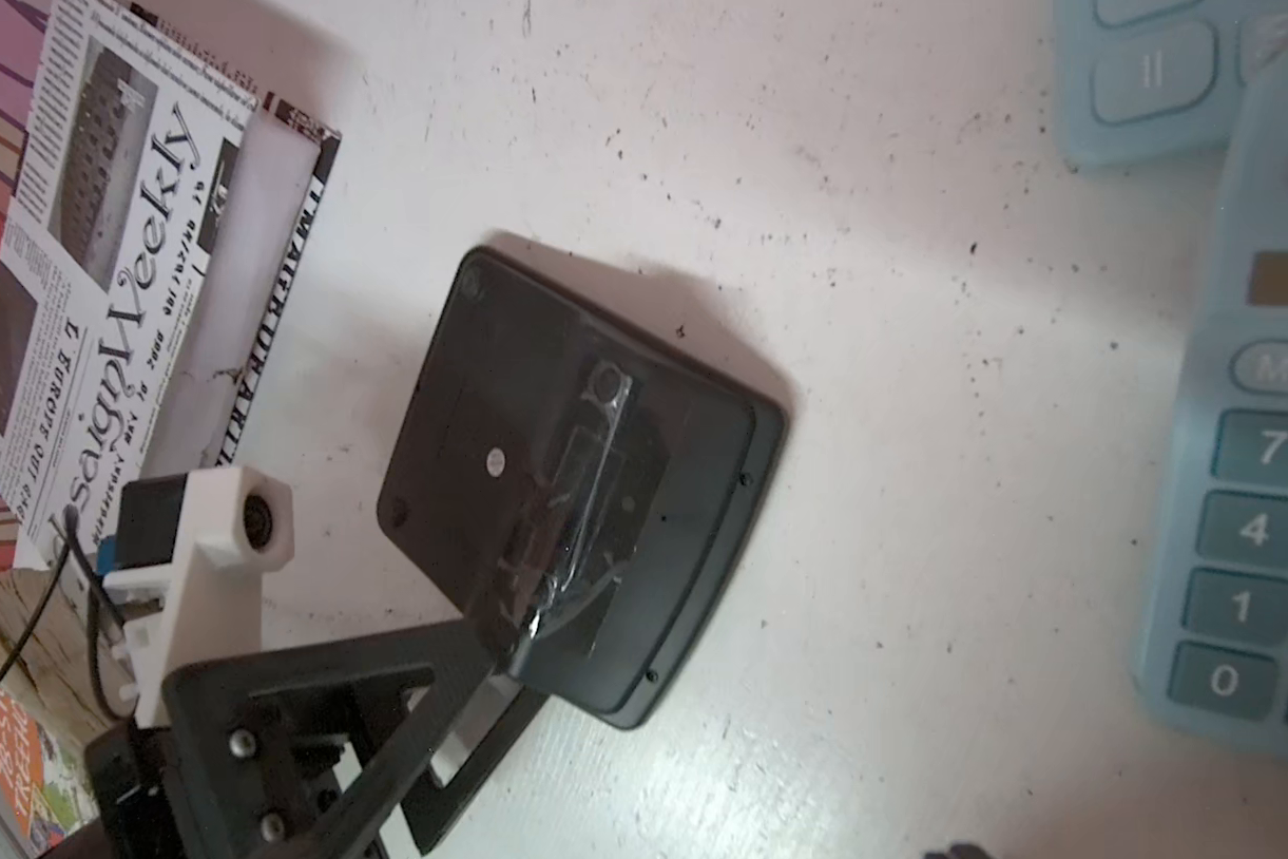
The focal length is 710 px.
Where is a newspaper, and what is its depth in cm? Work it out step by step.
Position in the image: (134, 127)
Opposite edges: (44, 551), (160, 29)
Apparent size = √((160 - 44)² + (551 - 29)²) = 535 px
Real size ≈ 24.5 cm
Distance = focal length × real size / apparent size = 710 × 24.5 / 535 = 32.5 cm
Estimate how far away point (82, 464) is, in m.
0.35
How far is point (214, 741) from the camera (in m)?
0.17
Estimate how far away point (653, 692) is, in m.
0.24
